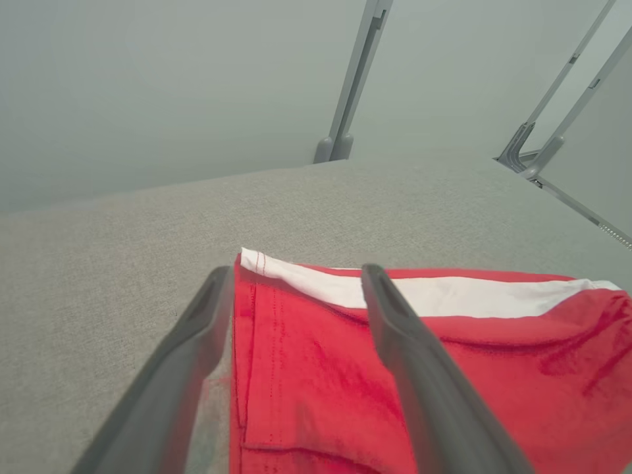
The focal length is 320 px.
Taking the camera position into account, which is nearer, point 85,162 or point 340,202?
point 340,202

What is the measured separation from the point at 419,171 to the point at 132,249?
1.271 ft

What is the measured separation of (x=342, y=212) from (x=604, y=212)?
1124 mm

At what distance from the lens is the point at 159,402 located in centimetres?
6.1

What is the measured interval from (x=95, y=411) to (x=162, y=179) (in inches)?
19.45

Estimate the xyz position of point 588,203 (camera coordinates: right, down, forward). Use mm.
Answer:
(888, -110, 1068)

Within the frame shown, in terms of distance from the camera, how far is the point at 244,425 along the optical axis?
17.1 cm

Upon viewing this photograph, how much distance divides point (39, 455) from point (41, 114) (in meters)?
0.446

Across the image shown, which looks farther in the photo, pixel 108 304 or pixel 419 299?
pixel 419 299

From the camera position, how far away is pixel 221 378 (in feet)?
0.628

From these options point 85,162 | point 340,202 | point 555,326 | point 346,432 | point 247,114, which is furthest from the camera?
point 247,114

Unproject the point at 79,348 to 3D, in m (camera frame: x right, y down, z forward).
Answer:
(-0.139, 0.066, 0.184)

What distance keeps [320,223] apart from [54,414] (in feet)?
0.789

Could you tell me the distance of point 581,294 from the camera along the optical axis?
25.7cm

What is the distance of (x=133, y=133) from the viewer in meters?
0.500

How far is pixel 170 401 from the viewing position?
62 mm

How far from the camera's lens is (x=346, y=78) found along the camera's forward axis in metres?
0.674

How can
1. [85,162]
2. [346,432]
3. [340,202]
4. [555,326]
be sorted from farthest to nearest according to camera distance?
[85,162] > [340,202] > [555,326] > [346,432]

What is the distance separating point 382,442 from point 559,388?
0.444ft

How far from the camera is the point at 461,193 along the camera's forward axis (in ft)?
1.503

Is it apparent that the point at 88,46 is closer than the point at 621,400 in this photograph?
No

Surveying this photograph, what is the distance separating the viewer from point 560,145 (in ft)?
3.665

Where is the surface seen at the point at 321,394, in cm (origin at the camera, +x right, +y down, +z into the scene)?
(0.3, 9.1, 19.0)
